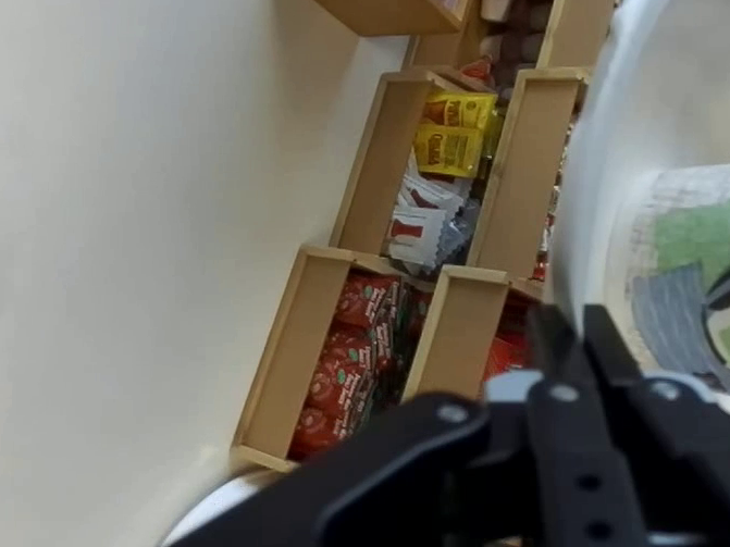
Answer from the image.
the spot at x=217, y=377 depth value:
55.7 centimeters
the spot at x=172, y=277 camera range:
51.9 centimeters
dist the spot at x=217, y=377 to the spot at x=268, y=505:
46.7 centimeters
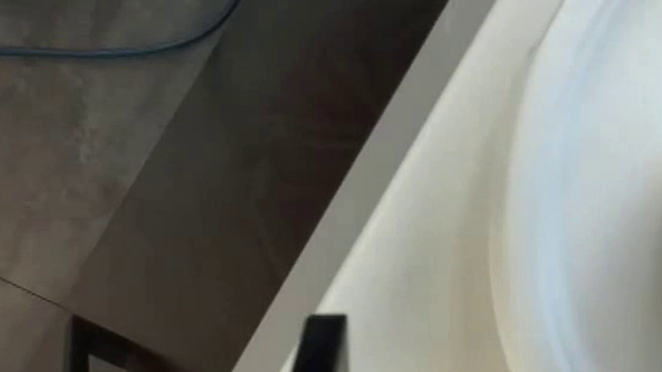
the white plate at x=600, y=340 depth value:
25.0 centimeters
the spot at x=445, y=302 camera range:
24.1 centimeters
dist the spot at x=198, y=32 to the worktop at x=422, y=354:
85.8 centimeters
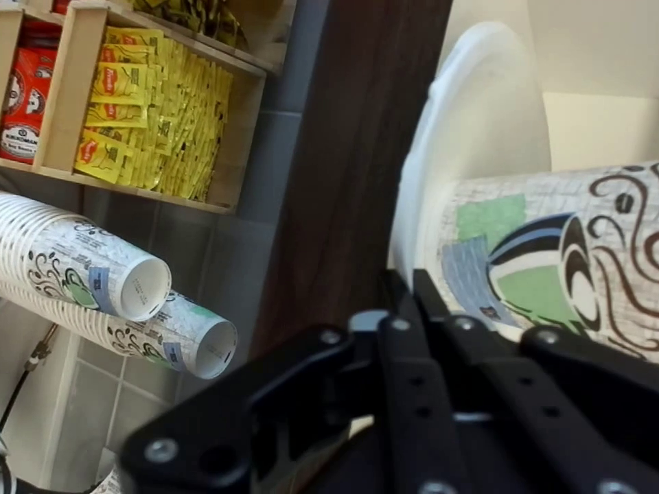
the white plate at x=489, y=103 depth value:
18.7 centimeters
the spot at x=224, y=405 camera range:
9.5 centimeters
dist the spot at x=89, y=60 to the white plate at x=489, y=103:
40.4 centimeters
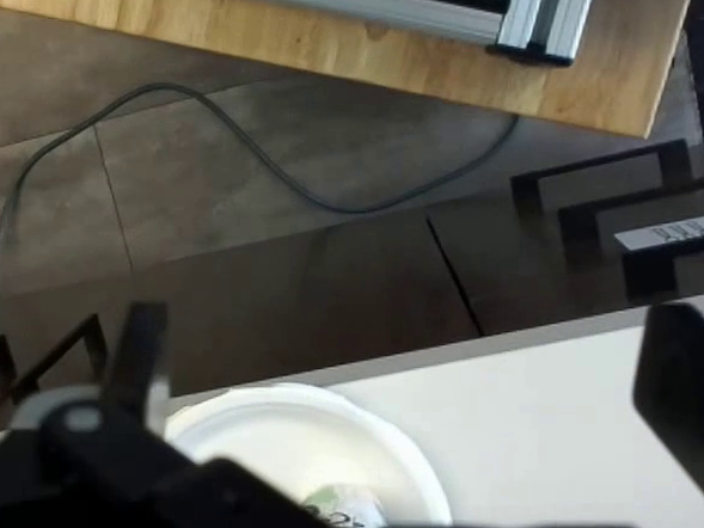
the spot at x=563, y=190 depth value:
111.1 centimeters
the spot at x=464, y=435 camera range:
58.6 centimeters
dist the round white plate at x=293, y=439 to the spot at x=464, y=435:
11.1 centimeters
